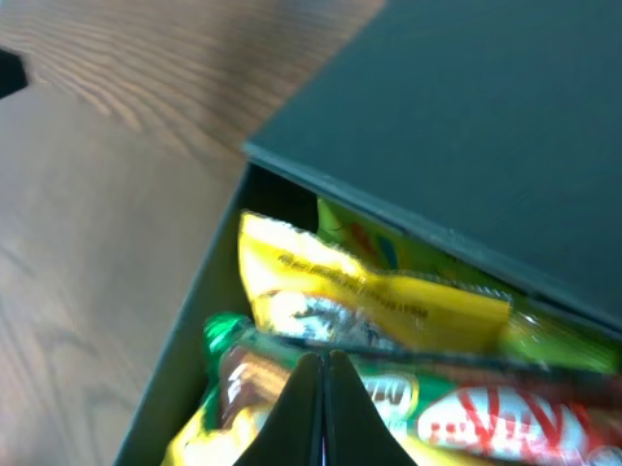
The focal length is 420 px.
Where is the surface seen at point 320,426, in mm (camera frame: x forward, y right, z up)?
(70, 2, -32)

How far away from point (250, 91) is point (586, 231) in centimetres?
24.5

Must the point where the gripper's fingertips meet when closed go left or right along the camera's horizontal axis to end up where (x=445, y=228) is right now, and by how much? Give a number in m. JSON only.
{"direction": "right", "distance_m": 0.038}

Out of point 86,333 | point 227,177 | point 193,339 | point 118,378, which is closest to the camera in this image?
point 193,339

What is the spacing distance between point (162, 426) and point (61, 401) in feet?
0.765

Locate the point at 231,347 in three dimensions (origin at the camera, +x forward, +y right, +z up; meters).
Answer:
(0.158, -0.030, -0.043)

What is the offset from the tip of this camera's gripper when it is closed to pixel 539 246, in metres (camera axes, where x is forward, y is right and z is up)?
(0.015, 0.059, 0.031)

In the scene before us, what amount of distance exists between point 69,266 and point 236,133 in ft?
0.741

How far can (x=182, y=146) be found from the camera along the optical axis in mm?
333

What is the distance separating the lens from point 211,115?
31.9 cm

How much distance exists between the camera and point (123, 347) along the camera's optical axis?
331 millimetres

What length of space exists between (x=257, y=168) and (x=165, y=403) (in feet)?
0.377

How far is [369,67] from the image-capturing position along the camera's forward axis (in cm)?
17.5

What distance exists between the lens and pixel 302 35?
0.281 meters

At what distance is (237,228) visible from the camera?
18.1 centimetres

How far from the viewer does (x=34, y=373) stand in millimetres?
403

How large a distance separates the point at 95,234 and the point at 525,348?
1.191 feet

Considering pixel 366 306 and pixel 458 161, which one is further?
pixel 366 306

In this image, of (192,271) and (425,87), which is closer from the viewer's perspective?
(425,87)

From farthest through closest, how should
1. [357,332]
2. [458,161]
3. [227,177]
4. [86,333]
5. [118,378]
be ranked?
[86,333], [118,378], [227,177], [357,332], [458,161]

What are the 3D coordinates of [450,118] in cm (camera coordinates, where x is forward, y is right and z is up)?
(14.5, 4.8, 4.0)

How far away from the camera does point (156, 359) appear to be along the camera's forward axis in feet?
1.009

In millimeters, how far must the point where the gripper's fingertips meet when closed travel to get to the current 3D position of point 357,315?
64

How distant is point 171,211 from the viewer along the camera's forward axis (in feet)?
1.071

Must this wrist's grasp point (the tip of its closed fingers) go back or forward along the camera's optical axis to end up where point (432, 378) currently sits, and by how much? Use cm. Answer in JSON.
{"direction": "forward", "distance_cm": 3.7}

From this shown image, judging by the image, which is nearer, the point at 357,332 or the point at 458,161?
the point at 458,161

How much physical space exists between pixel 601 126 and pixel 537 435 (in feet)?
0.309
